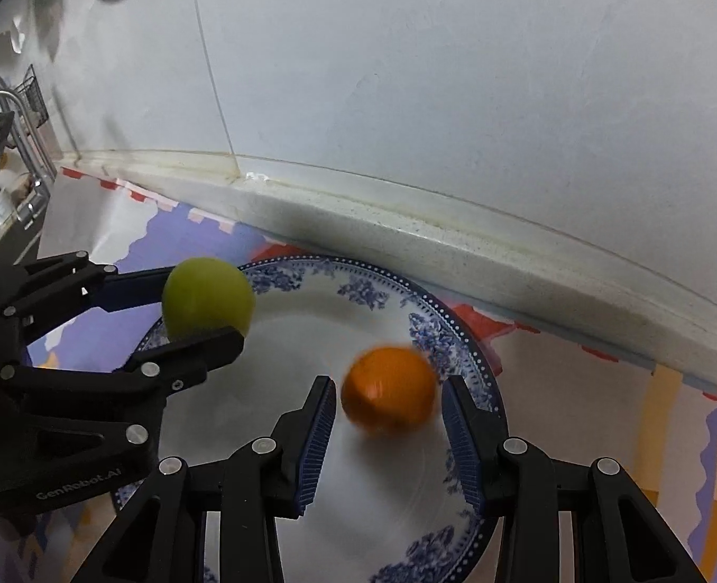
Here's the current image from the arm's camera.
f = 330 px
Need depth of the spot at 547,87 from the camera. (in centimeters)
It's about 9.1 centimeters away.
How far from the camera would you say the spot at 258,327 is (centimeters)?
I'd estimate 18.5 centimeters.
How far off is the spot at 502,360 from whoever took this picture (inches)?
The depth is 6.1 inches.
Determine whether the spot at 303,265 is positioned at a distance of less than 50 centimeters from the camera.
yes
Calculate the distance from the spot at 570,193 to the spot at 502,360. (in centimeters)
~9.1 centimeters
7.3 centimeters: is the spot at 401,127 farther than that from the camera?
yes
